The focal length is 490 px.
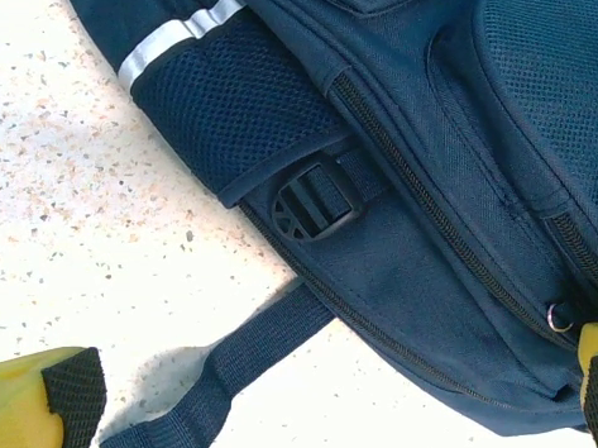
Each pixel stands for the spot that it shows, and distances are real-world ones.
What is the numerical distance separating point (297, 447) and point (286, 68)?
17.8 cm

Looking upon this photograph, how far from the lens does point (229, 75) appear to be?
0.22 m

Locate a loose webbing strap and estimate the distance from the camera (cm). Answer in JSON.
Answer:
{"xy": [219, 380], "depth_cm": 23.2}

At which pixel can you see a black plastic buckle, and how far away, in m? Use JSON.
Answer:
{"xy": [312, 201], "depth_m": 0.226}

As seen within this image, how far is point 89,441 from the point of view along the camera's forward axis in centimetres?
9.7

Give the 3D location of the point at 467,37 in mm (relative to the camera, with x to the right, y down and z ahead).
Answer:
(63, -70, 176)

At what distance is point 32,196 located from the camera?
225mm

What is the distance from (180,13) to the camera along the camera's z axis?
0.23 meters

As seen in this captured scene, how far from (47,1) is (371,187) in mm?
190

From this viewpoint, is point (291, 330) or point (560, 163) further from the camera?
point (291, 330)

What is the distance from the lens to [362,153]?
0.21 meters

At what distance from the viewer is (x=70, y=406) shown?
0.09m

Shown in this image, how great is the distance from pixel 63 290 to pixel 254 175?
3.78 inches

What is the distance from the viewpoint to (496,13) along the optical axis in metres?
0.18

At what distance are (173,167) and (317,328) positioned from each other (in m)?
0.11

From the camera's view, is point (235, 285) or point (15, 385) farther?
point (235, 285)

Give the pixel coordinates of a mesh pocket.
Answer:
(225, 99)

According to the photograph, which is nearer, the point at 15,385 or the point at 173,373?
the point at 15,385

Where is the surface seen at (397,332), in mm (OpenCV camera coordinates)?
(47, 51, 235)

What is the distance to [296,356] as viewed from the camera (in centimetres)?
25.5
